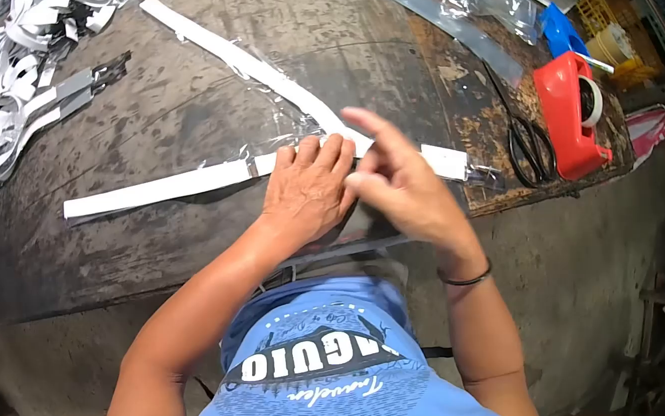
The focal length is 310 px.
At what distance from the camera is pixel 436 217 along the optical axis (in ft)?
0.869

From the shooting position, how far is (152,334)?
0.253 meters

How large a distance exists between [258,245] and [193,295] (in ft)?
0.294

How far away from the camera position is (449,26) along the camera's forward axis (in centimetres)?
44.3

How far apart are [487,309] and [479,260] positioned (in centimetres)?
5.4

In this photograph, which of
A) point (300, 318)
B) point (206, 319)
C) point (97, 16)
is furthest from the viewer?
point (97, 16)

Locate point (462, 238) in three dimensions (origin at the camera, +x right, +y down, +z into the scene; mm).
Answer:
(123, 26, 269)

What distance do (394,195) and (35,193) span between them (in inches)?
22.50

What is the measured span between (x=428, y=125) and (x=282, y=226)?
0.255 metres

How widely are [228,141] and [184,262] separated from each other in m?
0.176

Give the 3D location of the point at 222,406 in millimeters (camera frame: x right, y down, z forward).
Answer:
(-88, 167, 208)

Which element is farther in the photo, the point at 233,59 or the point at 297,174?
the point at 233,59

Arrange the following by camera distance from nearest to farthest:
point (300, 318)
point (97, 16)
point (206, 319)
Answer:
1. point (206, 319)
2. point (300, 318)
3. point (97, 16)

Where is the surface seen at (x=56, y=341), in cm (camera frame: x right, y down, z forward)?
(-139.1, 65.8, 98.1)

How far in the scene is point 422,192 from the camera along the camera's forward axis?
265 millimetres

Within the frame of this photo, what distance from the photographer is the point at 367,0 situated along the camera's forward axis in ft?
1.421

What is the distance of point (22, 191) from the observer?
34.4 cm

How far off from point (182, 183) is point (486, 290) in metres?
0.387

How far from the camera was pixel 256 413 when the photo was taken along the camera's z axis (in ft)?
0.660

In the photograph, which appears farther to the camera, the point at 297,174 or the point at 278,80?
the point at 278,80

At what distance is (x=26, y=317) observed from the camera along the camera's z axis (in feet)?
1.065

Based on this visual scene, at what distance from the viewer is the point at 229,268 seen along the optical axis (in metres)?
0.309
